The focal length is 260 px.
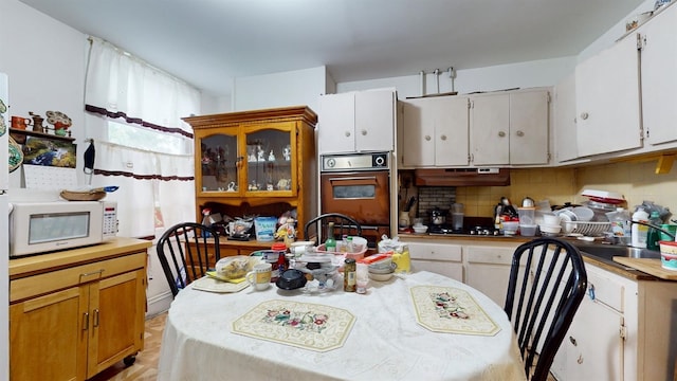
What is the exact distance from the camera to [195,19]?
73.1 inches

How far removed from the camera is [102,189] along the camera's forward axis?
70.0 inches

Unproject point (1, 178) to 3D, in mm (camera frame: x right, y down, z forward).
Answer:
(-1492, -54, 1163)

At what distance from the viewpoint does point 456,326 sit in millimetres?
812

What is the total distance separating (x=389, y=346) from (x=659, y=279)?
1.22 metres

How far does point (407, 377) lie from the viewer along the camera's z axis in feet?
1.98

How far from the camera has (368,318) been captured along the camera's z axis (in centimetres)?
87

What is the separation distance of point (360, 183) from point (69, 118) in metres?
2.30

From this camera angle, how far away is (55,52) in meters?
1.92

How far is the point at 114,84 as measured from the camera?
7.36 ft

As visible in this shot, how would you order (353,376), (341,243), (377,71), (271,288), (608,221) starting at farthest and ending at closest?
1. (377,71)
2. (608,221)
3. (341,243)
4. (271,288)
5. (353,376)

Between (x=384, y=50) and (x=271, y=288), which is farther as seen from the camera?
(x=384, y=50)

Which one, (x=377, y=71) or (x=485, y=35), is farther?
(x=377, y=71)

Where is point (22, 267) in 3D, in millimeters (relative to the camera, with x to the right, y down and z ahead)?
(-1521, 369, 1265)

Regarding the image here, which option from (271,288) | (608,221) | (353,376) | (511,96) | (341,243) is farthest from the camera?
(511,96)

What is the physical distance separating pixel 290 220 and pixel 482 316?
5.60 feet

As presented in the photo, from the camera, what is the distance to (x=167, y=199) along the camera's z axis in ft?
8.78

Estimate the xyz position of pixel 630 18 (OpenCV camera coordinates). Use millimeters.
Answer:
(1997, -1174, 1793)

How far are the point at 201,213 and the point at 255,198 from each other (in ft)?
2.01

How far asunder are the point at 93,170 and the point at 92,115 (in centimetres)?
46

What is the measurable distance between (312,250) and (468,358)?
81 centimetres

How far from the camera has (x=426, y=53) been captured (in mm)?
2324

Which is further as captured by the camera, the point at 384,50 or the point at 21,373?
the point at 384,50
